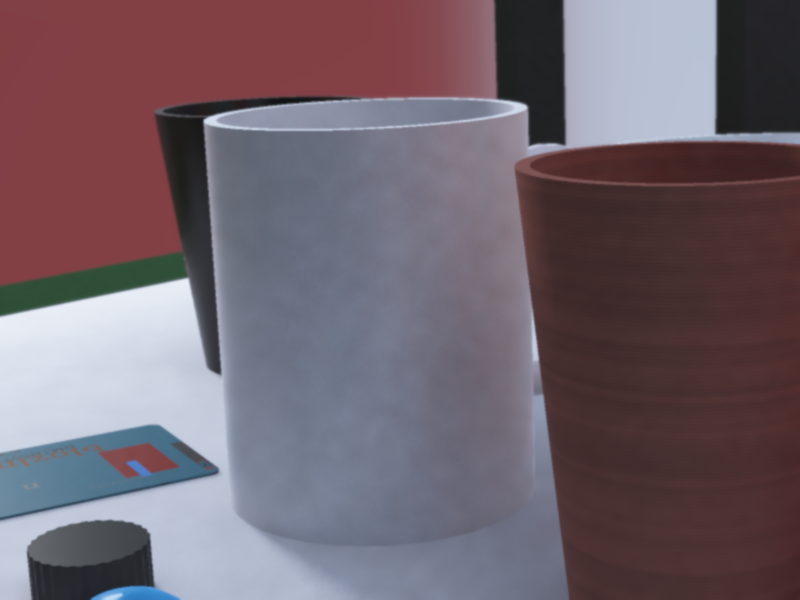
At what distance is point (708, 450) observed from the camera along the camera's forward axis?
0.26 metres

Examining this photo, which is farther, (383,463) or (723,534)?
(383,463)

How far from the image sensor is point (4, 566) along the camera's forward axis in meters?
0.34

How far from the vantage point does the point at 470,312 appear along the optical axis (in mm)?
340

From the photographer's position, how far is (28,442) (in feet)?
1.43

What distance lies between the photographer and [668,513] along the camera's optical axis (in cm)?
26.6

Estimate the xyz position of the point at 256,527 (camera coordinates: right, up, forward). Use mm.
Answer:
(-36, -57, 360)

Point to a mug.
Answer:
(374,316)

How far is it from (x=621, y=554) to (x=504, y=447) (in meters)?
0.08

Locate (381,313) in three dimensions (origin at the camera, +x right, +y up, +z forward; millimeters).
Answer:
(-4, -3, 332)

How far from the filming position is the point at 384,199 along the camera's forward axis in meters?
0.33

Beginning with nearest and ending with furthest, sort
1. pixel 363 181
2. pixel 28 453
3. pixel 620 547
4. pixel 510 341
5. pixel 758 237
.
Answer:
pixel 758 237 < pixel 620 547 < pixel 363 181 < pixel 510 341 < pixel 28 453

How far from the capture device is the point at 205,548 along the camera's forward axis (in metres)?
0.35

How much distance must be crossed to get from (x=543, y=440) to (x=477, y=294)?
3.59 inches

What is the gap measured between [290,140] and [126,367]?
0.21 m

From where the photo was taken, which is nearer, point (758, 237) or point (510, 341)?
point (758, 237)

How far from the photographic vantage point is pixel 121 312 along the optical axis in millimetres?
606
